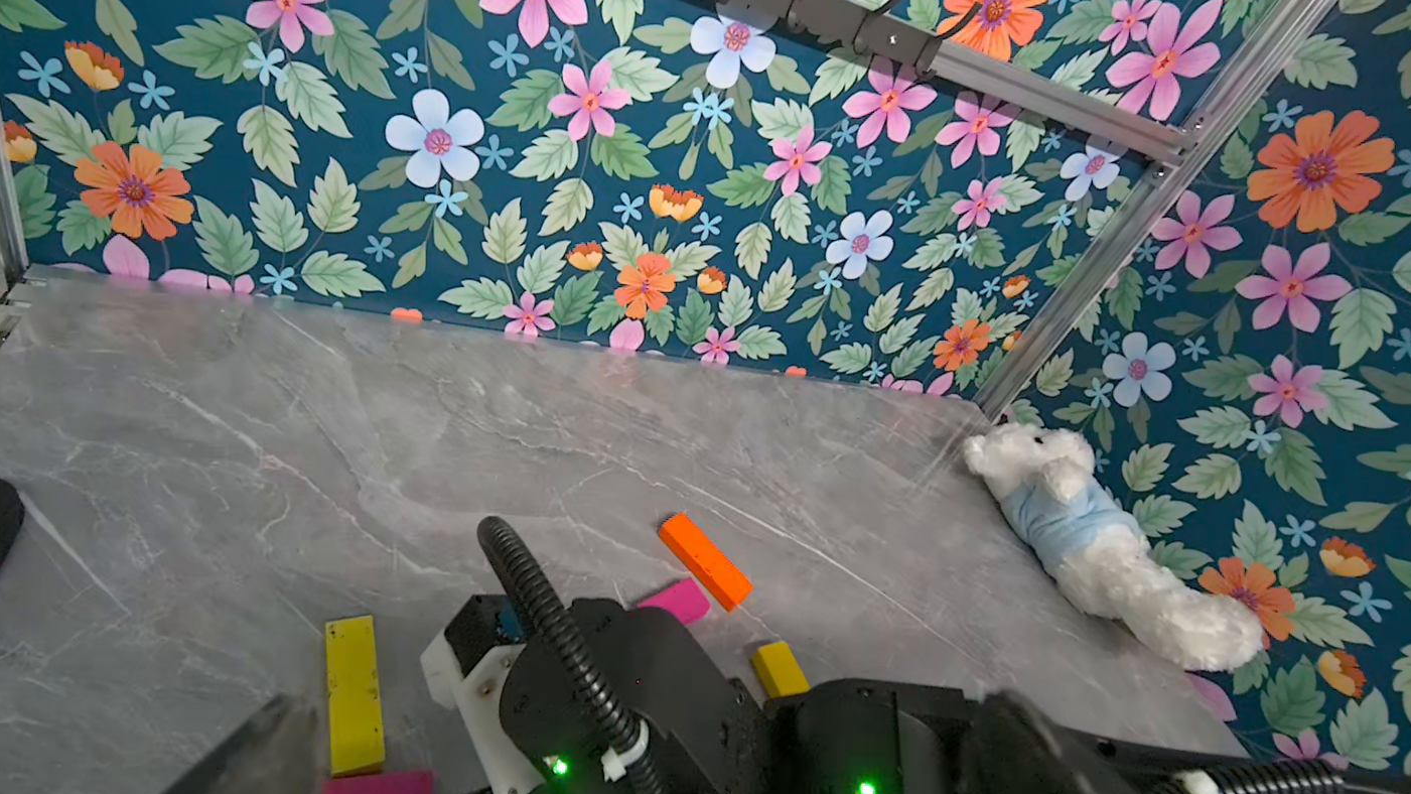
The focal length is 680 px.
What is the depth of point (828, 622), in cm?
59.7
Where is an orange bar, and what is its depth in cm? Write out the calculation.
Pixel: (688, 542)
Edge pixels: (667, 521), (743, 601)
Size in pixels = √((743 - 667)² + (601 - 521)²) = 110 px
Real size ≈ 9.0 cm
Distance = focal length · real size / size in pixels = 680 · 9.0 / 110 = 55.6 cm
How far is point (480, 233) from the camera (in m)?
0.690
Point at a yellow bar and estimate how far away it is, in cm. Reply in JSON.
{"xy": [353, 634], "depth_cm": 44.0}
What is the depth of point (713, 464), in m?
0.704
